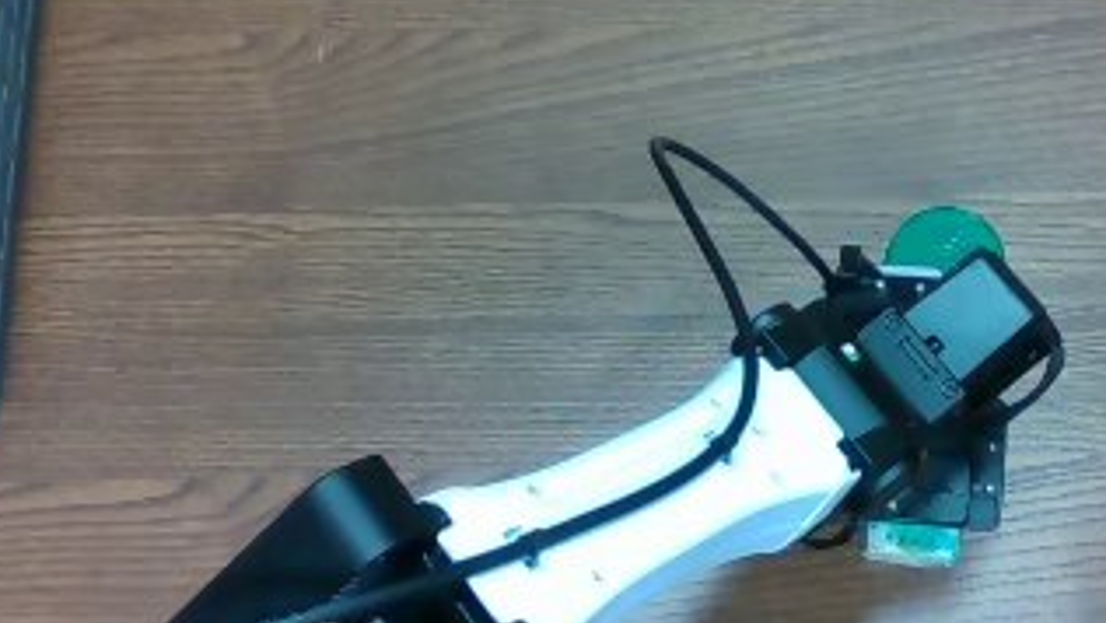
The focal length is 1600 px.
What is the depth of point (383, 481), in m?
0.458
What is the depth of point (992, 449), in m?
0.792
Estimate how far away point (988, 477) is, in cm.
78.9
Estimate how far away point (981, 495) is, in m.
0.788
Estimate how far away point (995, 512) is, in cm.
78.5
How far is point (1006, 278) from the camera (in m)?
0.665
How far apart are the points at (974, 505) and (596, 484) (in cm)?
33.1
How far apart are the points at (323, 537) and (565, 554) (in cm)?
7.3
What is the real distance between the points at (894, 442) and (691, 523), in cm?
10.8
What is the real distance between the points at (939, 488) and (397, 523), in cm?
37.8
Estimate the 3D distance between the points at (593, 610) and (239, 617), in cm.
10.1
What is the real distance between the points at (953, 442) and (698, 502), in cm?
27.9
